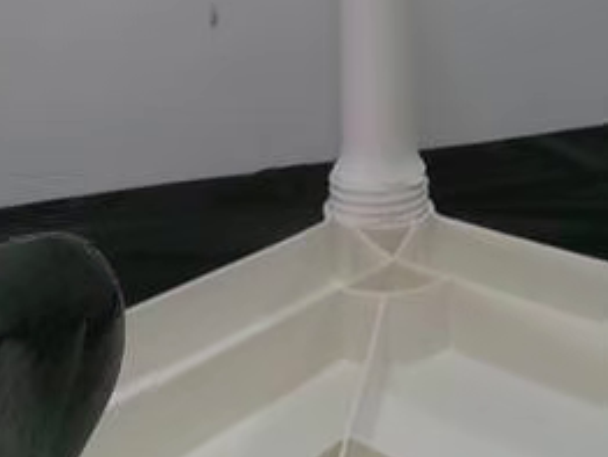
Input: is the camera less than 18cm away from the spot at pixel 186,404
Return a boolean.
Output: False
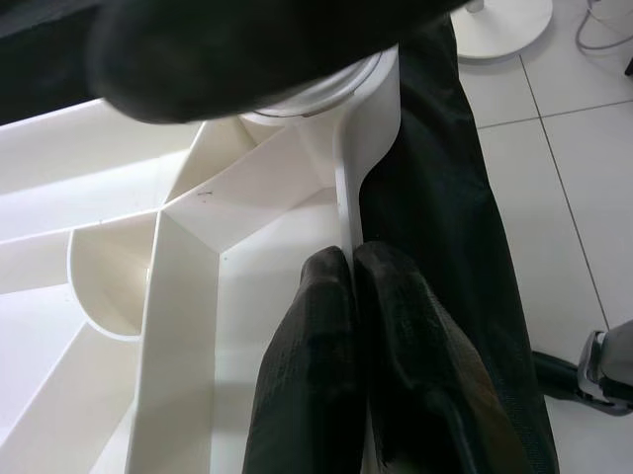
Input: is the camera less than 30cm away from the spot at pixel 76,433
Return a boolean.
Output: True
